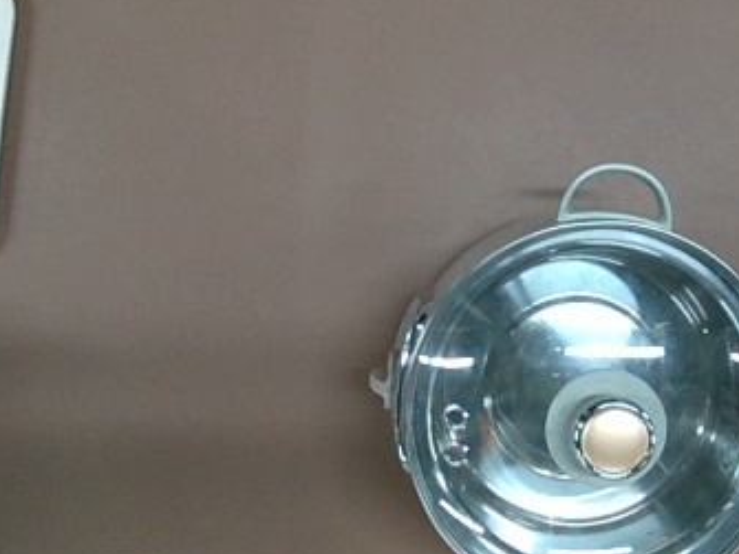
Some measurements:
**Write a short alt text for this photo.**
Glass-lidded pot on a brown surface

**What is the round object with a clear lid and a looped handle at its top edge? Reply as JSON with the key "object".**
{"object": "pot"}

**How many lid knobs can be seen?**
Just one

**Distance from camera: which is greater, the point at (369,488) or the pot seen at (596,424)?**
The point at (369,488) sits farther back.

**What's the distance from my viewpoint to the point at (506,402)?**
The camera is 60.9 cm from the point at (506,402).

